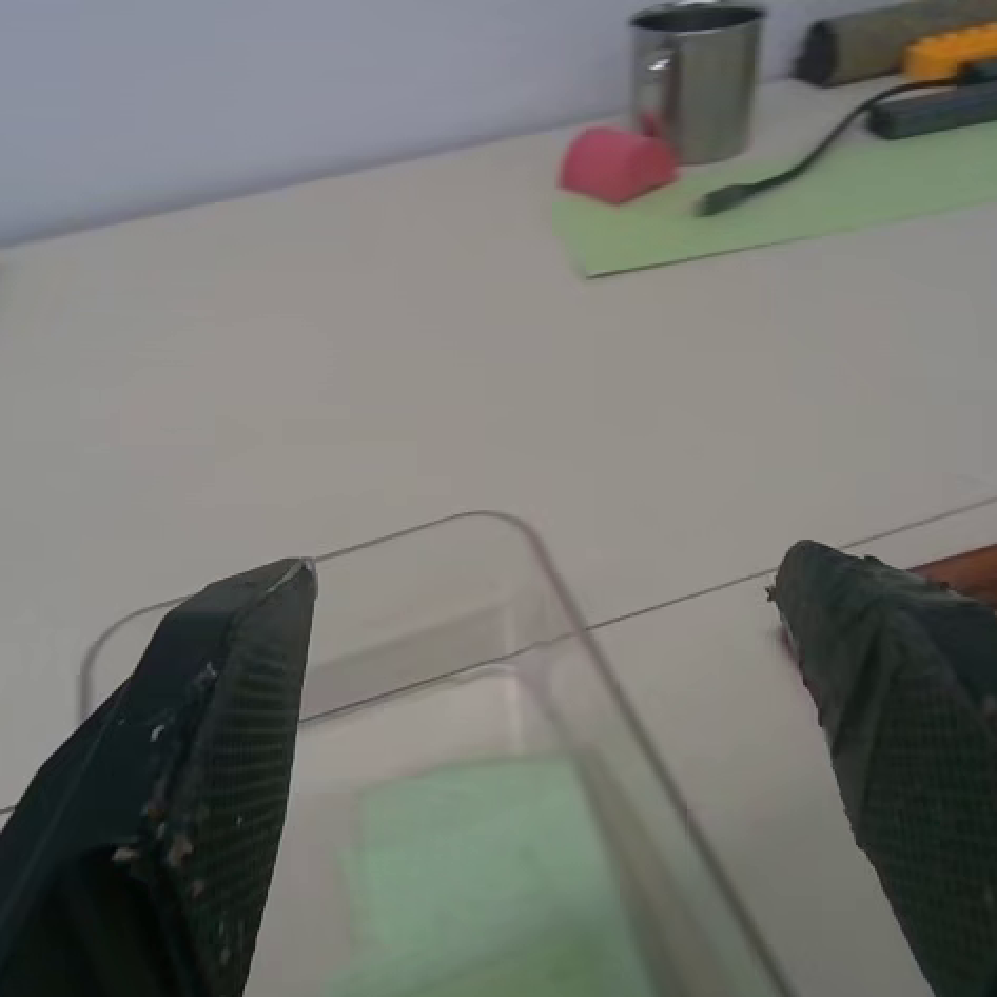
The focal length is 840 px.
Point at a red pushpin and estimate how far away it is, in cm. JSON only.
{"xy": [614, 167], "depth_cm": 45.1}
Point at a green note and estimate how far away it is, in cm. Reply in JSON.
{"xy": [603, 237], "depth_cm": 42.8}
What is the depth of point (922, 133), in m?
0.501
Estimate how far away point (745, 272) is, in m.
0.382
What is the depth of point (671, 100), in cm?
47.2
